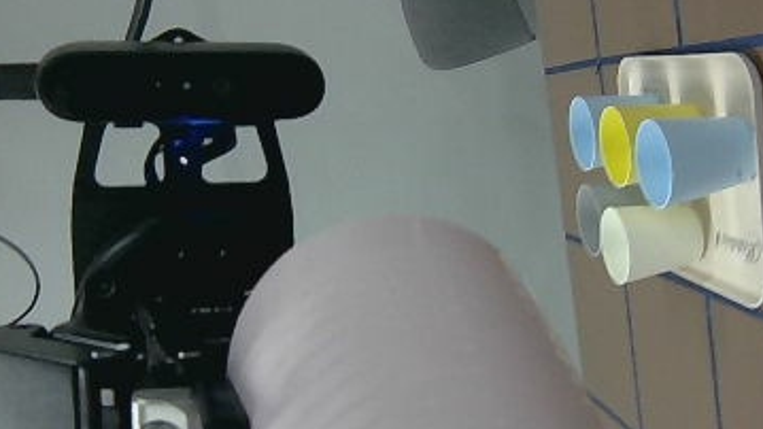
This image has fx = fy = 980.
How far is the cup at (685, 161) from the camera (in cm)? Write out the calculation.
Real span ≈ 10.0 cm
Edges: (636, 164), (755, 159)
Apparent span = √((755 − 636)² + (164 − 159)²) = 119 px
Distance from the camera = focal length × real span / apparent span = 980 × 10.0 / 119 = 82.4 cm
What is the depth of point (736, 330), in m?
0.937
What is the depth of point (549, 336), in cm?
20.5
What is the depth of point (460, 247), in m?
0.225
